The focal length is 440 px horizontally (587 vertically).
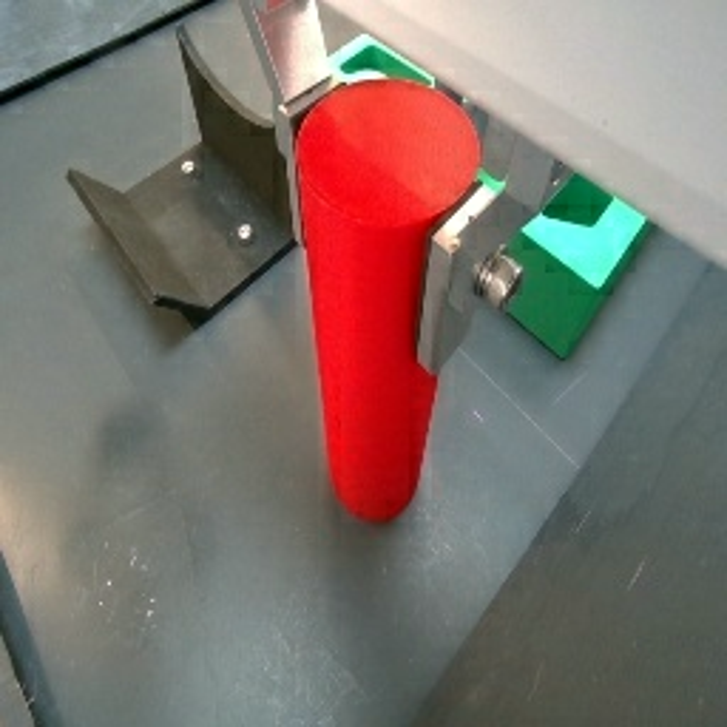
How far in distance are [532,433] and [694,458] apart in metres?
0.07

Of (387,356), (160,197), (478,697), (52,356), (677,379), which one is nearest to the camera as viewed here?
(387,356)

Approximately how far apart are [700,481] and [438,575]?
11.5cm

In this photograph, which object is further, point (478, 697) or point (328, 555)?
point (328, 555)

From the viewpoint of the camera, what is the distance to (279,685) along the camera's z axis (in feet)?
0.64

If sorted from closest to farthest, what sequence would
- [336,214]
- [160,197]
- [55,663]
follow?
[336,214] < [55,663] < [160,197]

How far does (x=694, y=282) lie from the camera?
0.961 ft

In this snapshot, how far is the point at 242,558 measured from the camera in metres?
0.22

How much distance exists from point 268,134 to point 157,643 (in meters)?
0.22

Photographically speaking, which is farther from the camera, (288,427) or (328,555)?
(288,427)

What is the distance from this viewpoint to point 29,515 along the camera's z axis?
0.23 m

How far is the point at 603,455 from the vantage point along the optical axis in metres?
0.23

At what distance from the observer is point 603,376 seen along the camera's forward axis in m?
0.26

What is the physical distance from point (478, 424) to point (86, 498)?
0.22m

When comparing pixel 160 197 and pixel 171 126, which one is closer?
pixel 160 197

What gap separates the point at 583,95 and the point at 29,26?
0.51 metres

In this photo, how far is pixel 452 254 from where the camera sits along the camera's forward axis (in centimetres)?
10.5

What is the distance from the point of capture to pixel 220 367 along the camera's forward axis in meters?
0.27

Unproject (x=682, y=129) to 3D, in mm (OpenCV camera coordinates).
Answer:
(43, -23, 58)

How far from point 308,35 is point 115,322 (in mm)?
213

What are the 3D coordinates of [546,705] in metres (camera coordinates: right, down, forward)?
(0.067, 0.090, 0.154)

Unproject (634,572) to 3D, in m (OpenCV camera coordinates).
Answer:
(0.109, 0.061, 0.171)

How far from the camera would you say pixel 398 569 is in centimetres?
21.7
